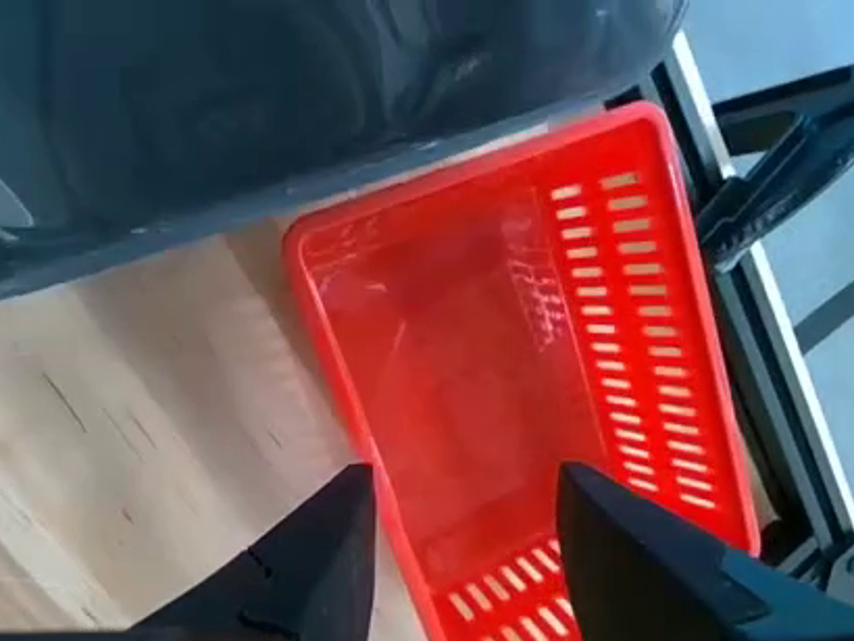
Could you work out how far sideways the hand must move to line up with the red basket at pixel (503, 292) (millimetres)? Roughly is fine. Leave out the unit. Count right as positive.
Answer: +24
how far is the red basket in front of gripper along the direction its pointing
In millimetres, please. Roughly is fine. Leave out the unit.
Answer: 140
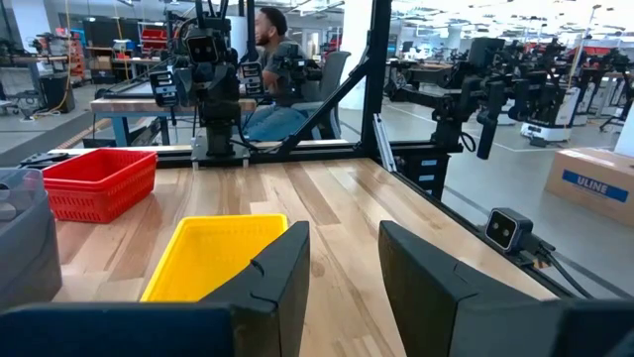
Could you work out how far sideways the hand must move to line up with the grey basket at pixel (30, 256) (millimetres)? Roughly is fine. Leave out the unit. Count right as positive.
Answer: -293
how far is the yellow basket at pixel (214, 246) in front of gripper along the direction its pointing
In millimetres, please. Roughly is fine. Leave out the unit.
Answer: 213
